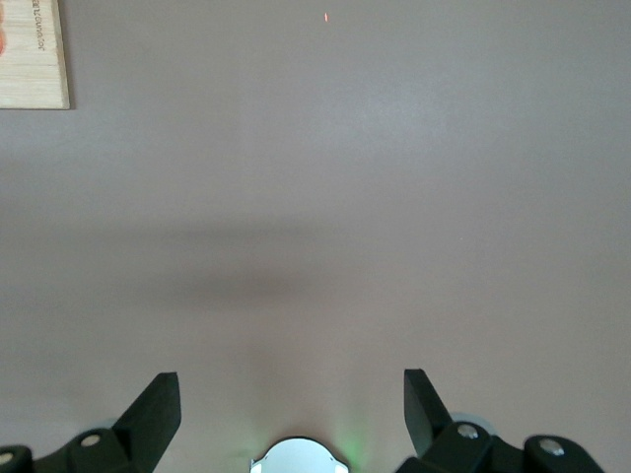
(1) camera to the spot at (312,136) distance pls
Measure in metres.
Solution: I'd estimate 0.615 metres.
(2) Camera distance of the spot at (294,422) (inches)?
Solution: I'd say 28.3 inches.
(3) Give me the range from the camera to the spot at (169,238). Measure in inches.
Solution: Maybe 25.9 inches.
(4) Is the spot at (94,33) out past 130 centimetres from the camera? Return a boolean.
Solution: False
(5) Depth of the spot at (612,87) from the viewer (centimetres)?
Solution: I'd say 58.3 centimetres.
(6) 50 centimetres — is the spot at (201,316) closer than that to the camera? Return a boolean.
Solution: False
